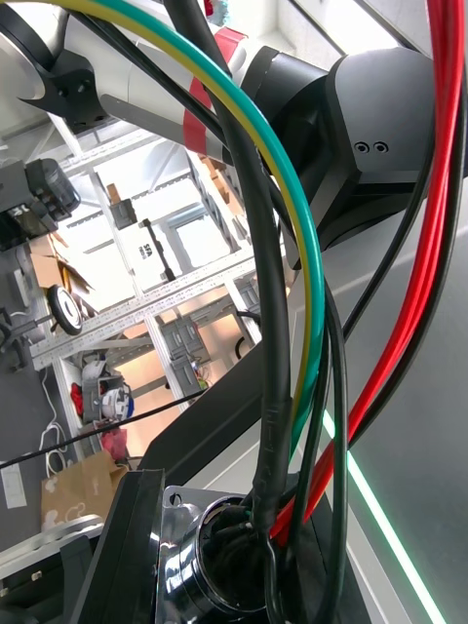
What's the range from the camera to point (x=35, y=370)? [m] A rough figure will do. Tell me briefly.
Point (x=35, y=370) sits about 2.8 m away.
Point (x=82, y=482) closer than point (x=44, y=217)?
Yes.
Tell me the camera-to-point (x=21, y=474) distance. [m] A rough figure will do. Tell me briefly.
Looks like 2.2 m.
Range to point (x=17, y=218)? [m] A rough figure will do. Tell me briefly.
Roughly 2.7 m.
